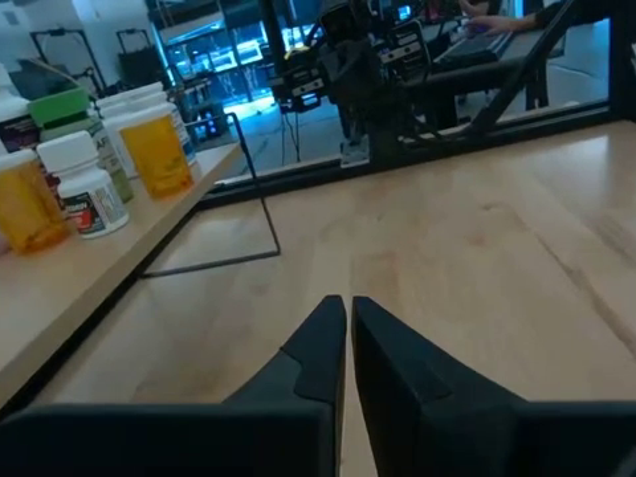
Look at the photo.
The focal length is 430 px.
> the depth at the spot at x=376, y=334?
83 millimetres
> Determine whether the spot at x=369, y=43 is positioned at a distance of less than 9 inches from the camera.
No
